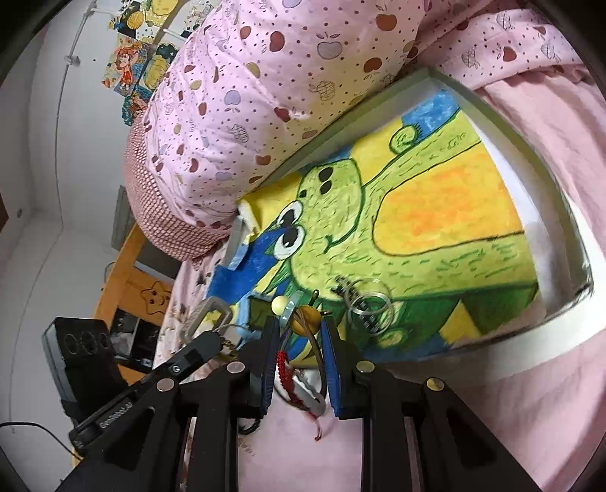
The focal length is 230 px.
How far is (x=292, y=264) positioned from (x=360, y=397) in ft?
0.62

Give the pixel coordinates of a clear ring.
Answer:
(369, 307)

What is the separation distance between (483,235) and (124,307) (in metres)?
0.67

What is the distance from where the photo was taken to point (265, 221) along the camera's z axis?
342 millimetres

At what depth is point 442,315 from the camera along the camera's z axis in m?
0.11

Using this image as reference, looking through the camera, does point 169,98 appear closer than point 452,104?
No

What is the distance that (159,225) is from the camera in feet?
1.30

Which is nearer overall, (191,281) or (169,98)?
(169,98)

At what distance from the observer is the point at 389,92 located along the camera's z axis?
0.18 m

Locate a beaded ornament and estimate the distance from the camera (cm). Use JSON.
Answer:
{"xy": [305, 314], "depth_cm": 11.9}

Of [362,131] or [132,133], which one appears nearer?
[362,131]

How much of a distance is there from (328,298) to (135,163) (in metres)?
0.46

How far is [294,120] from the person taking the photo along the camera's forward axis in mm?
188

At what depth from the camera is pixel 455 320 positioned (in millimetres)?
101

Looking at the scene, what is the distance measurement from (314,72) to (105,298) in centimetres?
61.8

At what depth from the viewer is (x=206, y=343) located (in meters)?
0.15

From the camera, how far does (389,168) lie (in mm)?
188

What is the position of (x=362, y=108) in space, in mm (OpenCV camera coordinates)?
(70, -172, 207)

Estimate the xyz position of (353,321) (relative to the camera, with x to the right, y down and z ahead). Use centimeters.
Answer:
(3.9, 4.1, 16.0)
